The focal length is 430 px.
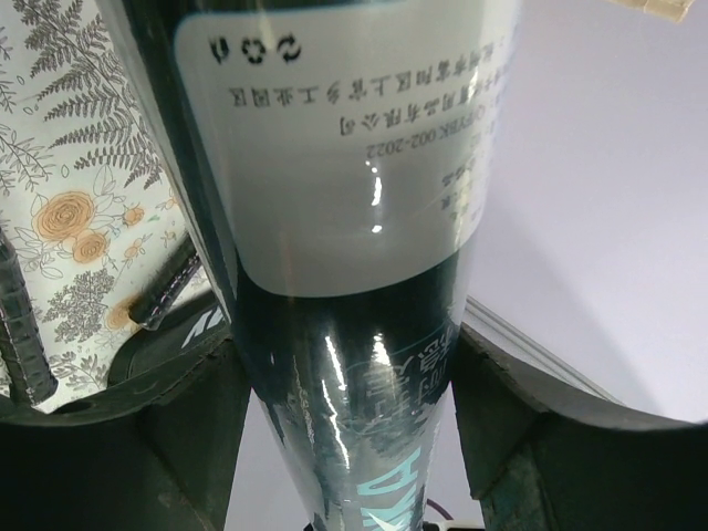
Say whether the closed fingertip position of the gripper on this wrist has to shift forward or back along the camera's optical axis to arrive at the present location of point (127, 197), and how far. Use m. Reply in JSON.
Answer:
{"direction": "forward", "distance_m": 0.175}

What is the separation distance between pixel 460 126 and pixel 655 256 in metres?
0.792

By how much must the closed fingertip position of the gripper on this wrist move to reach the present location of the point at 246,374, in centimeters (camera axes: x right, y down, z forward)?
(-2.9, 1.1, -2.6)

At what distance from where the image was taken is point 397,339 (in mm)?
92

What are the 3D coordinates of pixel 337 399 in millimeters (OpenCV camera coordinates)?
(-4, 31, 102)

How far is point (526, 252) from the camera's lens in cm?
87.3

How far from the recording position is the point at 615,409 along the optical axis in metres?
0.072

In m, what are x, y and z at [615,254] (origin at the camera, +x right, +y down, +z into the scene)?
(0.453, -0.025, 0.745)

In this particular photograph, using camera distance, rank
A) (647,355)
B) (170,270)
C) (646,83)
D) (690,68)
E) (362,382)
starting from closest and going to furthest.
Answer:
(362,382) → (170,270) → (690,68) → (646,83) → (647,355)

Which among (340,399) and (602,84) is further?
(602,84)

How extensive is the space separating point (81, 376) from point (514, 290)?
84.1 cm

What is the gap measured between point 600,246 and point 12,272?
0.808m

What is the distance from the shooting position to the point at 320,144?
61 mm

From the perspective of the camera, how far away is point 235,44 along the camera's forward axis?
53 millimetres

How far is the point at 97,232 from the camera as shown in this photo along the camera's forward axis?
12.62 inches

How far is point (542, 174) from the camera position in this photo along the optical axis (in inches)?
28.75

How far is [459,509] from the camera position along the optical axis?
2.775 feet

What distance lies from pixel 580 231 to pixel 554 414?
0.787 meters

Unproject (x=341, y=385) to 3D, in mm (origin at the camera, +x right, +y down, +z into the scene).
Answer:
(-3, 26, 98)

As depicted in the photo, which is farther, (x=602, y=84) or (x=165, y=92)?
(x=602, y=84)

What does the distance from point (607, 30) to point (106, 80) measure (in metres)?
0.576

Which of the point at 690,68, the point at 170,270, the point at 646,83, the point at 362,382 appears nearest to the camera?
the point at 362,382

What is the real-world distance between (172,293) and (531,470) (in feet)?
1.314

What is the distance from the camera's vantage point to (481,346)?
11.2cm

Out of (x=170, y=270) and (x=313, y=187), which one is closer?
(x=313, y=187)

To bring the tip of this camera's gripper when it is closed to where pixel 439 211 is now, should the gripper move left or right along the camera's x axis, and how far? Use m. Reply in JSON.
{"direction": "right", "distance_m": 0.017}

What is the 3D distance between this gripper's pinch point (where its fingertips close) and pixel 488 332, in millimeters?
992
